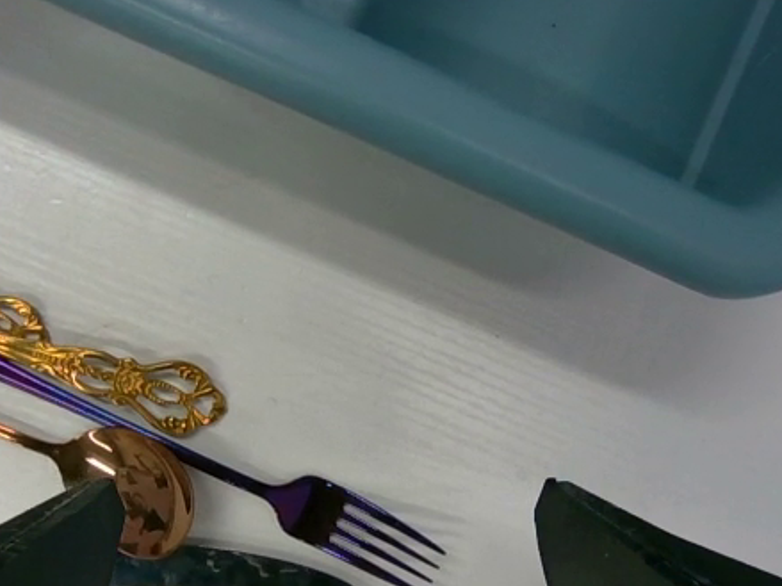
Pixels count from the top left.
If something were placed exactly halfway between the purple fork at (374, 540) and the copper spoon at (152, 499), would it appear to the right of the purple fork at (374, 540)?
no
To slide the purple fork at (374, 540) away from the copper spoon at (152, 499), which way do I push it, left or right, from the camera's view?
right
